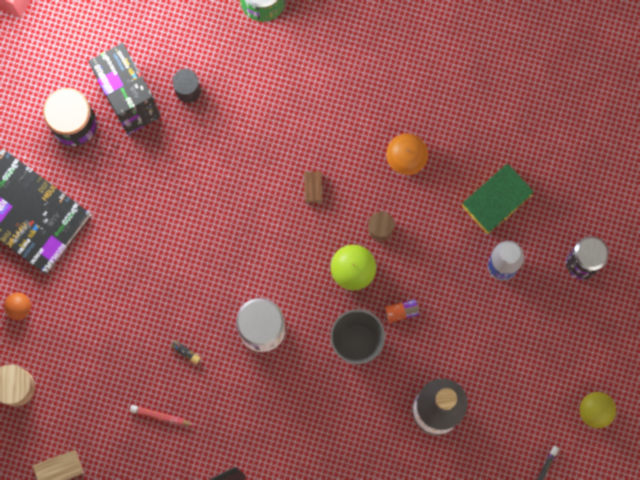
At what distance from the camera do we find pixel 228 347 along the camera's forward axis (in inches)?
138.15

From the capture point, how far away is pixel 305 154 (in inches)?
139.80

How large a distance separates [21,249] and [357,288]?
538 millimetres

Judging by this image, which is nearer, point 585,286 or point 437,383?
point 437,383

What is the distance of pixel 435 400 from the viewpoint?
10.589ft

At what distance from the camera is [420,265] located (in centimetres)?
352.6

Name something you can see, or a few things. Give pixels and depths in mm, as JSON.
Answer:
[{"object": "can", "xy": [587, 257], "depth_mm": 3391}, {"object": "sponge", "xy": [497, 198], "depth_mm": 3514}]

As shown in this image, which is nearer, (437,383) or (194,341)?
(437,383)

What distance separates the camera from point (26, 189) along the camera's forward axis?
3518 millimetres

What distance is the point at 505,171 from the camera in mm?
3520

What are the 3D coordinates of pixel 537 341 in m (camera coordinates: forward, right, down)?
(3.508, 0.346, 0.161)

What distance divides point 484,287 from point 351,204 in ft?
0.82

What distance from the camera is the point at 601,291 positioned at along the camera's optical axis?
3.52 m

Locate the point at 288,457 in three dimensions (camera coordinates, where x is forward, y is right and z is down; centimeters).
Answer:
(348.5, -5.0, 34.4)

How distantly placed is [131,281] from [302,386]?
32.1 centimetres

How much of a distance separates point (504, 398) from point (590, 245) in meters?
0.29

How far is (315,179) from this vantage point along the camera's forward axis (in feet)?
11.55
